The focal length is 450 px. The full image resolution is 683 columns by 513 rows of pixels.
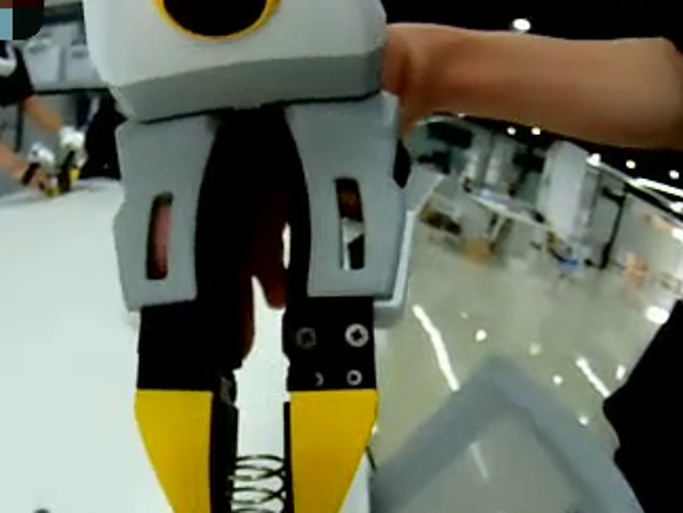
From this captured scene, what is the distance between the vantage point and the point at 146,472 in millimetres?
302

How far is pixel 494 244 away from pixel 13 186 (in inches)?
209.59

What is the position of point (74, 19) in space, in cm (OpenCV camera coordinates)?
(-157.8, -169.1, 227.3)

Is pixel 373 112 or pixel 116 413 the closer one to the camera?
pixel 373 112

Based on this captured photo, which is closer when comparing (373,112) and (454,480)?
(373,112)

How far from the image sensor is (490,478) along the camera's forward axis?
0.953 feet

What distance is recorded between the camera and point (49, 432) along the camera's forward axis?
0.310 m

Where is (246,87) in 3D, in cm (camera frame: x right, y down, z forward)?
(-2.3, -4.7, 11.3)

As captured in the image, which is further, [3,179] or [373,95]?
[3,179]

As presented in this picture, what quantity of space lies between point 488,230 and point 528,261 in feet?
2.130

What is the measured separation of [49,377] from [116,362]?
0.266 ft

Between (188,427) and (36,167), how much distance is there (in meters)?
1.478

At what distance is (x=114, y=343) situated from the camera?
0.480m

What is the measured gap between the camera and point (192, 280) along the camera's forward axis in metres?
0.106

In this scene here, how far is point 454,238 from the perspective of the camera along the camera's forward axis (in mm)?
5602

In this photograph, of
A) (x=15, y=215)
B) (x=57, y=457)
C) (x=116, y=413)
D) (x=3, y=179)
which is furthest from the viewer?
(x=3, y=179)

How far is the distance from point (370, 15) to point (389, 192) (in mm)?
47

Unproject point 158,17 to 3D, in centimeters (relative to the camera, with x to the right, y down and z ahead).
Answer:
(-3.7, -5.8, 8.7)

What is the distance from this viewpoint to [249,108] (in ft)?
0.403

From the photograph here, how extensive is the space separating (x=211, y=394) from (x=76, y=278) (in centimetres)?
68.4

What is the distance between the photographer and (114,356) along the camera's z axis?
0.456 metres

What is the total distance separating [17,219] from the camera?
3.131 ft

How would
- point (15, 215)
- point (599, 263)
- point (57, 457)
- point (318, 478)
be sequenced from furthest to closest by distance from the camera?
point (599, 263)
point (15, 215)
point (57, 457)
point (318, 478)
